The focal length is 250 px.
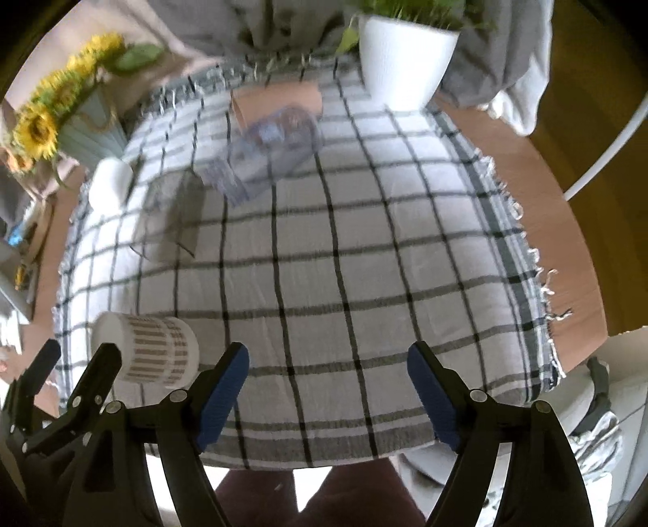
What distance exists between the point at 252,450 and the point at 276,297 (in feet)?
0.481

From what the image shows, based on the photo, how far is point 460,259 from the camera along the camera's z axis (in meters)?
0.230

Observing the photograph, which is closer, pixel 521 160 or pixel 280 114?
pixel 280 114

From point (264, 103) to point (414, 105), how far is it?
0.730 ft

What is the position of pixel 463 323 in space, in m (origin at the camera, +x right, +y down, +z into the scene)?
(0.130, 0.042, 0.210)

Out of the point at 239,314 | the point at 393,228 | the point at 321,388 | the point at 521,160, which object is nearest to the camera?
the point at 321,388

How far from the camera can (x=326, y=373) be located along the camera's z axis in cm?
20.2

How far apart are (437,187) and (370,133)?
0.114 meters

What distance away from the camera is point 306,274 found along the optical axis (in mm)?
230

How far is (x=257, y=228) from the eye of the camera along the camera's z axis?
247 millimetres

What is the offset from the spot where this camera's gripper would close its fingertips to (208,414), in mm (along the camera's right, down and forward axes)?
(-40, 8, -63)

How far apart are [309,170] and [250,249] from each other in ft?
0.375

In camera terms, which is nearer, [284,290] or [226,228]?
[284,290]

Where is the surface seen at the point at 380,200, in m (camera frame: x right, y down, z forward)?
(0.057, -0.084, 0.253)

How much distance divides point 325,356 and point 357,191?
173mm

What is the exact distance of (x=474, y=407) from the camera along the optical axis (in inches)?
2.45

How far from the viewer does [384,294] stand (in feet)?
0.728

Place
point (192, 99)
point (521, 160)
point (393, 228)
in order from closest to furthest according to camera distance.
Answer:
1. point (393, 228)
2. point (521, 160)
3. point (192, 99)

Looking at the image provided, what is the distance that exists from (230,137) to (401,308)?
316 mm

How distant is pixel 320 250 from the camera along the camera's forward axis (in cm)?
23.7

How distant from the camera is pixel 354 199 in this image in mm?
254

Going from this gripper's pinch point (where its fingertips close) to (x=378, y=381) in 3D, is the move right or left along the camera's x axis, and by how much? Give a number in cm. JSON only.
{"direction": "right", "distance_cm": 4.2}

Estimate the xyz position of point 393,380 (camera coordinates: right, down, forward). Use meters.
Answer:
(0.057, 0.088, 0.199)

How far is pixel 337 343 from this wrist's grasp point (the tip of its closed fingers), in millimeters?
84

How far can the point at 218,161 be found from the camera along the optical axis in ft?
0.677

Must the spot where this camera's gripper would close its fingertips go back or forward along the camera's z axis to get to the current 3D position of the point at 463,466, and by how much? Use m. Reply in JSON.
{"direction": "back", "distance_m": 0.087}

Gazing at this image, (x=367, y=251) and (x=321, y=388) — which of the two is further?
(x=367, y=251)
